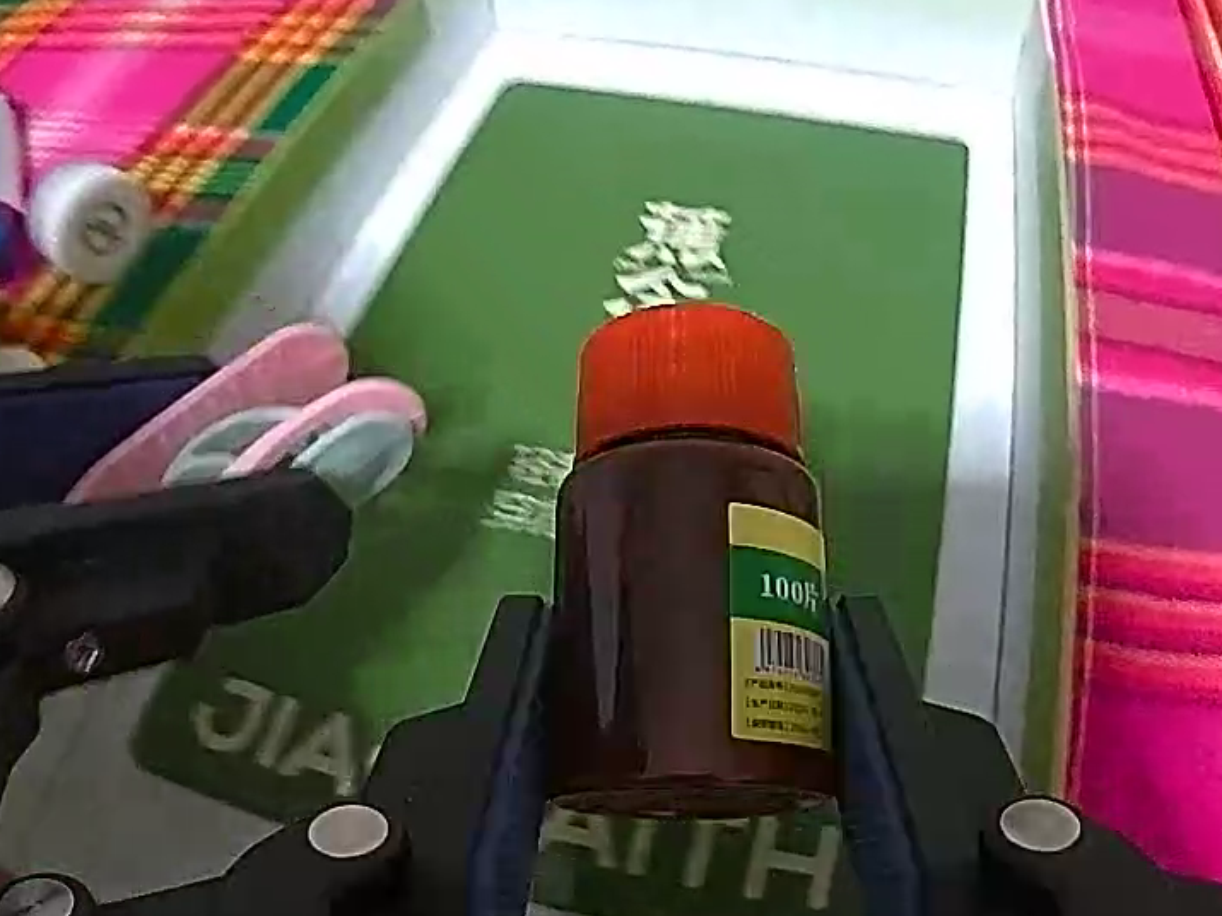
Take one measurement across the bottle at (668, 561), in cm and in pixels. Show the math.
Actual span: about 2.9 cm
Edges: (555, 564), (826, 558)
Apparent span = sqrt((826 - 555)^2 + (564 - 558)^2) = 271 px
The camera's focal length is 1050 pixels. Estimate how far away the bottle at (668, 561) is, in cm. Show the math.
Depth = focal length * actual span / apparent span = 1050 * 2.9 / 271 = 11.2 cm
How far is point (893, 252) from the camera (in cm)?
21.7
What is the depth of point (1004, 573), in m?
0.163
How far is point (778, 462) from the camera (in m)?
0.115
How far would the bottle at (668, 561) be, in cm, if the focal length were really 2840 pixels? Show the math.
Depth = focal length * actual span / apparent span = 2840 * 2.9 / 271 = 30.4 cm
